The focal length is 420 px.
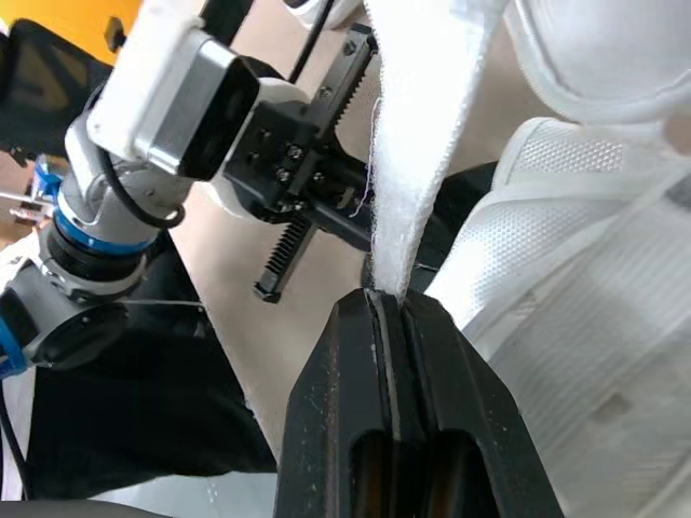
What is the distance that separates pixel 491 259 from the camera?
0.126 meters

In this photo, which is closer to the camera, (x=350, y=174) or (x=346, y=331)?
(x=346, y=331)

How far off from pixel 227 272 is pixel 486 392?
10.73 inches

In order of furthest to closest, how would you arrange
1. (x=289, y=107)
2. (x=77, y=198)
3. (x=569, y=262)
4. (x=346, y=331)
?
(x=77, y=198) → (x=289, y=107) → (x=569, y=262) → (x=346, y=331)

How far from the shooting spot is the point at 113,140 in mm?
127

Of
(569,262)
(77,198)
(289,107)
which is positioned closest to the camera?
(569,262)

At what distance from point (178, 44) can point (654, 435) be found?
15.7 cm

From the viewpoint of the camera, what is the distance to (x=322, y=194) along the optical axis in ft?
0.593

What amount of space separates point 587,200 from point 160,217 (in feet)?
0.679

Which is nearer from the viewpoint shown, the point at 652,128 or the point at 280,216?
the point at 652,128

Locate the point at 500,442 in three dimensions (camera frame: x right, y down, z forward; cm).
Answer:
(2.1, 2.5, 5.8)

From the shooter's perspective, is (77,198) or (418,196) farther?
(77,198)

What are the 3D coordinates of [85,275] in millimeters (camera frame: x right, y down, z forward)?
(-163, 9, 264)

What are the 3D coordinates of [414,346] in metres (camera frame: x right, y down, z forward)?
(0.011, 0.014, 0.068)

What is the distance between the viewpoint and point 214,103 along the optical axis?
127mm

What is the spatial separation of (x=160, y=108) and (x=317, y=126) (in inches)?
2.44

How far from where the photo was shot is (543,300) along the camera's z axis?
0.370 ft

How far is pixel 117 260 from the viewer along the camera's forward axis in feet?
0.884

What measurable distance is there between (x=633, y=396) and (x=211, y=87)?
0.138m

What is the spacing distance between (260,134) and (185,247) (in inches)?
9.64

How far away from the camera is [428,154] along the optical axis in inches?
2.76

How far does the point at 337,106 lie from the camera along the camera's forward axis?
6.65 inches

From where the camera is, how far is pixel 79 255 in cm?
25.4
